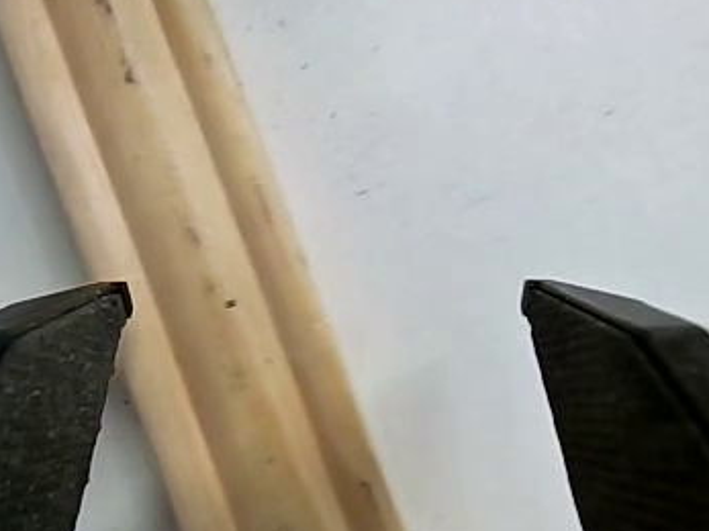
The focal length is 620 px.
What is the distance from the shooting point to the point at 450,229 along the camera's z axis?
0.124m

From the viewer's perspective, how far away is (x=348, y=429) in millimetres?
115

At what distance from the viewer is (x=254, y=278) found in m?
0.114

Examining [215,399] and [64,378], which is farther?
[215,399]

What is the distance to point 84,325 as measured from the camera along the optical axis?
0.082 metres

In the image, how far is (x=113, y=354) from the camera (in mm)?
90

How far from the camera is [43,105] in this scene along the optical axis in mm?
111

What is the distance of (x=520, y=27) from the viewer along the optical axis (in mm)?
128

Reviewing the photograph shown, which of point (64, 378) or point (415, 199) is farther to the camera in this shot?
point (415, 199)

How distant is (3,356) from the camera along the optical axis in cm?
6.3

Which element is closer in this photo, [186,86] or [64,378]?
[64,378]

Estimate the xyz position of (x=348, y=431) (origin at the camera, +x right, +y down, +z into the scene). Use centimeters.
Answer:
(-0.1, 3.1, 11.5)

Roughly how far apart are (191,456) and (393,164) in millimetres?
67

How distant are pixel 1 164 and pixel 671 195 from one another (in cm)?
13.3

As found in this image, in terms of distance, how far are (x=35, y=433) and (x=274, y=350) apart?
49 millimetres

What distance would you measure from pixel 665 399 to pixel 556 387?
27 millimetres

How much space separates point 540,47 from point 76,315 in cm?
10.2

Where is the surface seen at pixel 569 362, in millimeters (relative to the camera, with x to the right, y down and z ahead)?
(29, 13, 86)

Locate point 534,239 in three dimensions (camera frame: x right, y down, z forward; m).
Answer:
(0.035, -0.005, 0.126)

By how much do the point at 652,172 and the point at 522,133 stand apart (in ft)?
0.091

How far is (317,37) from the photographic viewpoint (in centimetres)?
12.3
